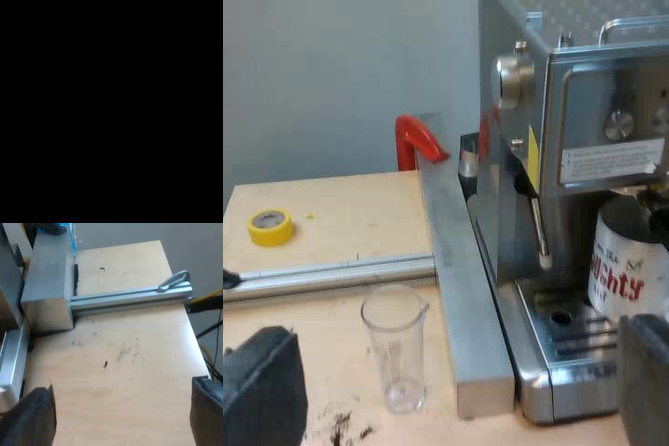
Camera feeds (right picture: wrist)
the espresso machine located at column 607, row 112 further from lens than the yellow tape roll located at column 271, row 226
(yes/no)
no
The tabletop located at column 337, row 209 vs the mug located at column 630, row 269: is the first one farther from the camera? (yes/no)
yes
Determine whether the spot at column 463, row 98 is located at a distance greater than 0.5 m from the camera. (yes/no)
yes
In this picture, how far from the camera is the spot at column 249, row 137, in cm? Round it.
94
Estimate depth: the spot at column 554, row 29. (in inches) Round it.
15
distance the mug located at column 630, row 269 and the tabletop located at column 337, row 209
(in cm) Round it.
44
